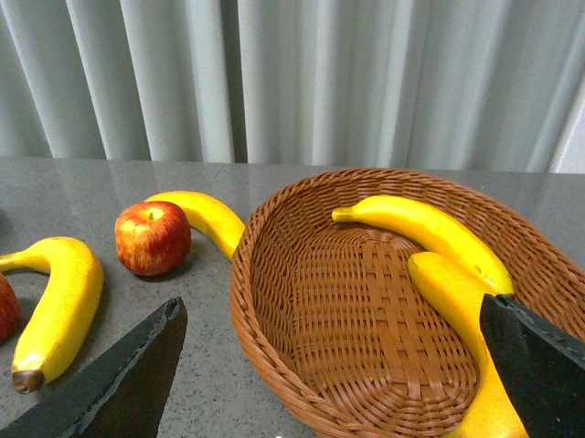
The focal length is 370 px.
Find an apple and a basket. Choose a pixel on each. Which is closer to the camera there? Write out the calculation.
Apple: at (153, 228), depth: about 33.5 cm
Basket: at (338, 332), depth: about 28.4 cm
Compare the depths: 28.4 < 33.5
Closer to the camera: basket
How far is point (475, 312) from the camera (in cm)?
25.2
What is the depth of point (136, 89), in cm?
62.2
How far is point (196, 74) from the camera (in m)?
0.596
